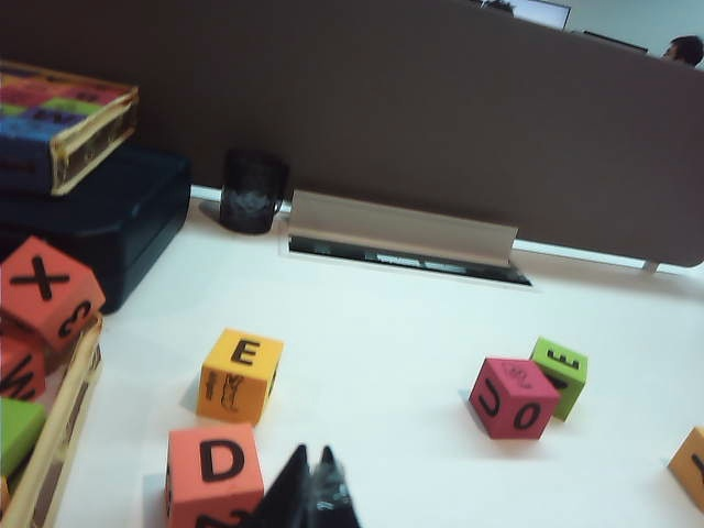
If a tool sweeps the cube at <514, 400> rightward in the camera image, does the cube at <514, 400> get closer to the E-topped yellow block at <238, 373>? no
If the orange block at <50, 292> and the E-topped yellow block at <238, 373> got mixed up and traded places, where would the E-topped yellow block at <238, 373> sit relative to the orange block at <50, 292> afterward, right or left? left
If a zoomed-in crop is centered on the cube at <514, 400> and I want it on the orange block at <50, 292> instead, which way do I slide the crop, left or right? left
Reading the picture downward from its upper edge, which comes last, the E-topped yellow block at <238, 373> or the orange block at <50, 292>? the E-topped yellow block
